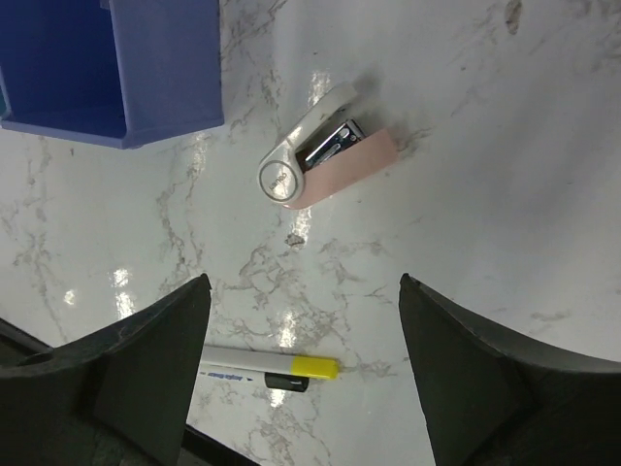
how far till the fingertips are even with the blue plastic bin seen at 132,60
Use meters. No need to be exact. Return JSON. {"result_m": 0.07}
how much to nudge the hand left or right for the blue plastic bin seen at 132,60
Use meters. No need to be exact. Return JSON. Count left as positive. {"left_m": 0.07}
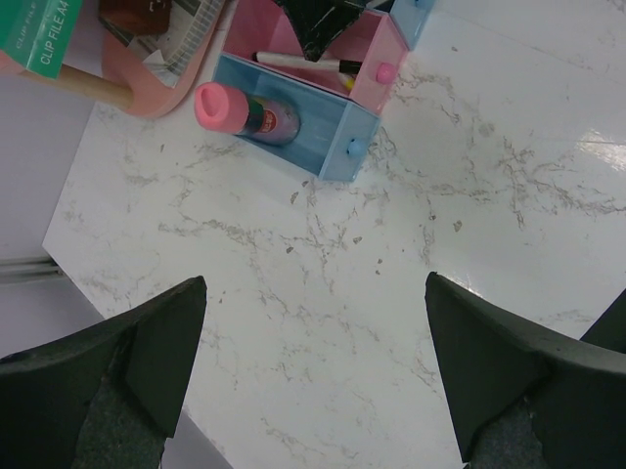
how far till the fingertips are even with the pink bin seen at 381,53
Use meters. No need to be exact. Return JSON. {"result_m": 0.27}
how much to nudge the hand left or right for the pen seen at 275,59
Use meters. No need to be exact. Return JSON. Use signs: + is left. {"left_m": 0.05}
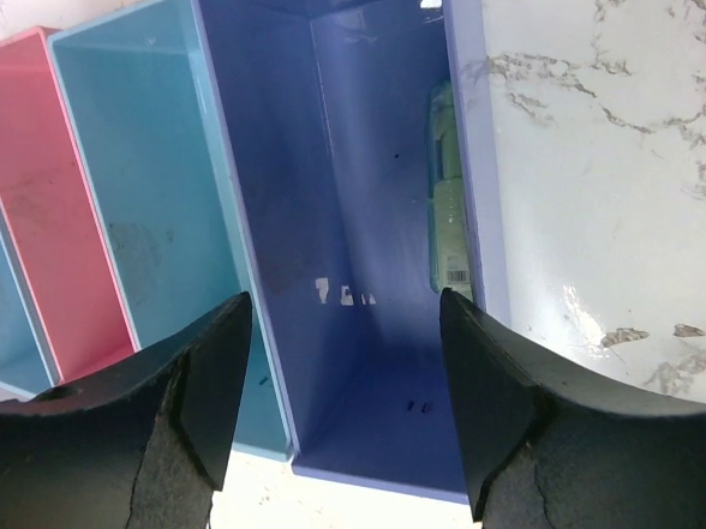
how far till the fingertips are even with the purple-blue bin seen at 325,43
Use meters. No need to be exact. Return JSON. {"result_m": 0.11}
how much to nudge the hand left or right for the pink bin seen at 9,85
Use meters. No need to be exact. Return JSON. Positive means left. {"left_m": 0.16}
